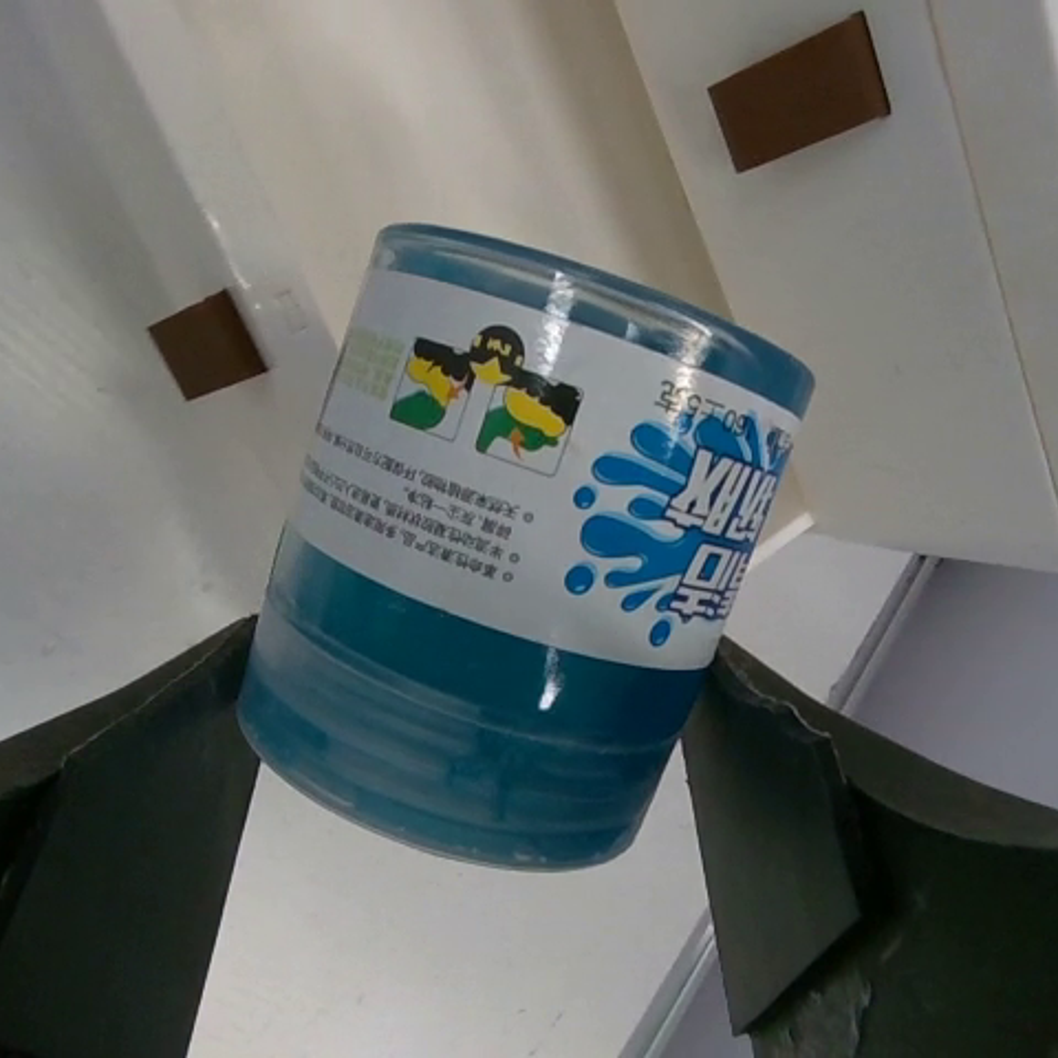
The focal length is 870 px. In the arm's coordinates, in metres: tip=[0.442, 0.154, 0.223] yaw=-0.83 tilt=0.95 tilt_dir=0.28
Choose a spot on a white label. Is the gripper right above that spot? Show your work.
White label: pixel (527, 472)
Where the gripper would land: (475, 638)
Offset right in the image: about -0.019 m (as if seen from straight overhead; perspective puts the point's pixel right of the landing spot)
Offset up in the image: about 0.028 m
Image right, in the arm's axes = (cos(yaw), sin(yaw)) = (cos(-0.83), sin(-0.83)) = (0.675, -0.738)
Image up, in the arm's axes = (-sin(yaw), cos(yaw)) = (0.738, 0.675)
Move = offset right * image right + offset up * image up = -0.019 * (0.675, -0.738) + 0.028 * (0.738, 0.675) = (0.008, 0.033) m
New position = tip + move = (0.442, 0.154) + (0.008, 0.033) = (0.450, 0.187) m
Distance to move = sqrt(0.008^2 + 0.033^2) = 0.034 m
Lined up (within 0.02 m)? 0.034 >= 0.02, so no
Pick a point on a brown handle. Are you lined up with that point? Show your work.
Brown handle: pixel (816, 89)
Where the gripper would land: (475, 638)
Offset right in the image: about 0.075 m
Offset up in the image: about 0.107 m
Image right, in the arm's axes = (cos(yaw), sin(yaw)) = (cos(-0.83), sin(-0.83)) = (0.675, -0.738)
Image up, in the arm's axes = (-sin(yaw), cos(yaw)) = (0.738, 0.675)
Move = offset right * image right + offset up * image up = 0.075 * (0.675, -0.738) + 0.107 * (0.738, 0.675) = (0.130, 0.017) m
New position = tip + move = (0.442, 0.154) + (0.130, 0.017) = (0.572, 0.171) m
Distance to move = sqrt(0.130^2 + 0.017^2) = 0.131 m
Lined up (within 0.02 m)? 0.131 >= 0.02, so no
